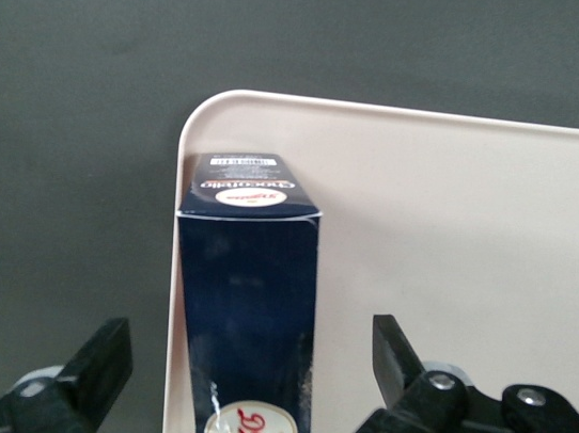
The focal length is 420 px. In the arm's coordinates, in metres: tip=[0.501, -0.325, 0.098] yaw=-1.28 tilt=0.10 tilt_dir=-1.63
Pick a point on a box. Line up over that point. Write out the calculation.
Box: at (248, 218)
Spot straight below the gripper: (248, 316)
Error right in the image: about 0.000 m
Error up in the image: about 0.050 m
Image right, in the arm's axes = (cos(yaw), sin(yaw)) = (cos(-1.28), sin(-1.28)) = (0.287, -0.958)
Image up, in the arm's axes = (-sin(yaw), cos(yaw)) = (0.958, 0.287)
Move = error right * image right + error up * image up = 0.000 * (0.287, -0.958) + 0.050 * (0.958, 0.287) = (0.048, 0.014) m
Goal = tip + move = (0.501, -0.325) + (0.048, 0.014) = (0.549, -0.311) m
Length of the move = sqrt(0.048^2 + 0.014^2) = 0.050 m
Lined up before moving (within 0.02 m)? 0.050 >= 0.02, so no
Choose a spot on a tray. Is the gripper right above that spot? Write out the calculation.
Tray: at (469, 226)
Spot straight below the gripper: (248, 316)
Error right in the image: about 0.146 m
Error up in the image: about 0.002 m
Image right, in the arm's axes = (cos(yaw), sin(yaw)) = (cos(-1.28), sin(-1.28)) = (0.287, -0.958)
Image up, in the arm's axes = (-sin(yaw), cos(yaw)) = (0.958, 0.287)
Move = error right * image right + error up * image up = 0.146 * (0.287, -0.958) + 0.002 * (0.958, 0.287) = (0.044, -0.139) m
Goal = tip + move = (0.501, -0.325) + (0.044, -0.139) = (0.545, -0.464) m
Length of the move = sqrt(0.044^2 + (-0.139)^2) = 0.146 m
Lined up (within 0.02 m)? 0.146 >= 0.02, so no
